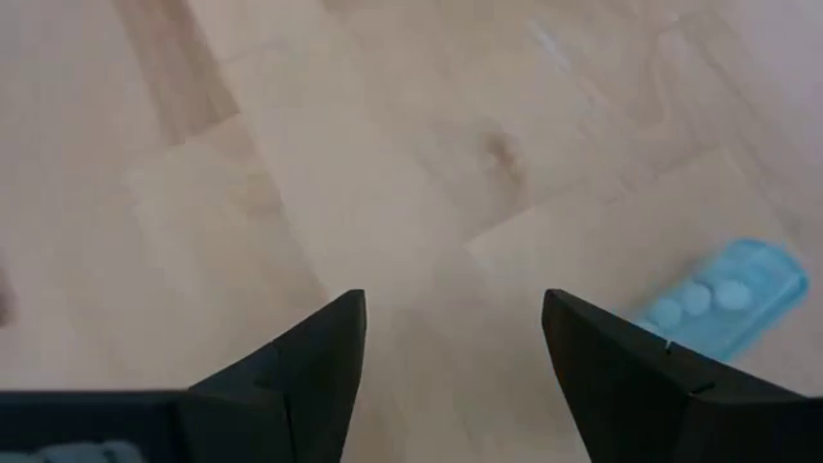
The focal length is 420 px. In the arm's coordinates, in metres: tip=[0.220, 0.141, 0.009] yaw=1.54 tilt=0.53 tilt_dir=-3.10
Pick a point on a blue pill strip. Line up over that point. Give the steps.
Blue pill strip: pixel (727, 305)
Spot straight below the gripper: (449, 303)
Offset right in the picture ≈ 0.084 m
Offset up in the picture ≈ 0.000 m
Picture right, in the arm's axes = (cos(yaw), sin(yaw)) = (cos(1.54), sin(1.54)) = (0.031, 1.000)
Picture up, in the arm's axes = (-sin(yaw), cos(yaw)) = (-1.000, 0.031)
Move = offset right * picture right + offset up * picture up = 0.084 * (0.031, 1.000) + 0.000 * (-1.000, 0.031) = (0.003, 0.084) m
Target = tip + move = (0.220, 0.141) + (0.003, 0.084) = (0.223, 0.225) m
Length of the move = sqrt(0.003^2 + 0.084^2) = 0.084 m
Lined up before moving (within 0.02 m)? 0.084 >= 0.02, so no
